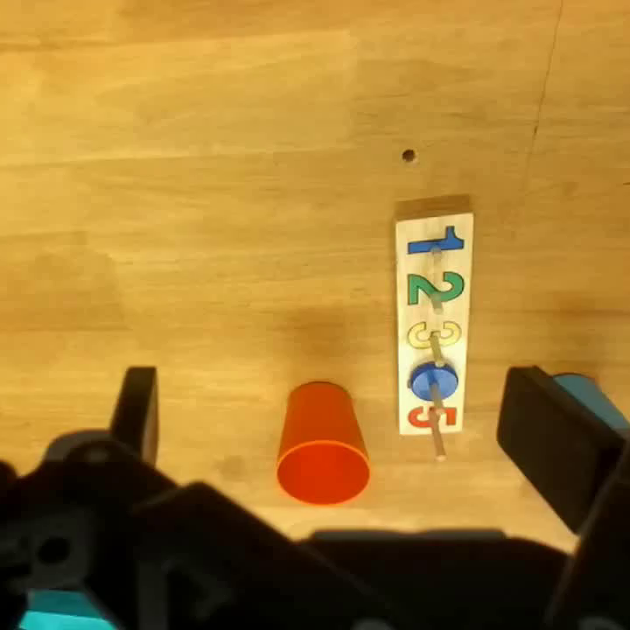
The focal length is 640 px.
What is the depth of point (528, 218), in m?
0.464
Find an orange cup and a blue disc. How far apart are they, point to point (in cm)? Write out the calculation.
Orange cup: pixel (324, 458), depth ≈ 55.6 cm
Blue disc: pixel (429, 374), depth ≈ 52.8 cm
Gap across the image ≈ 11.1 cm
Depth gap = 55.6 - 52.8 = 2.8 cm
Total distance = √(gap across the image² + depth gap²) = √(11.1² + 2.8²) = 11.4 cm
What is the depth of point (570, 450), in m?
0.131
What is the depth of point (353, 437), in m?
0.511
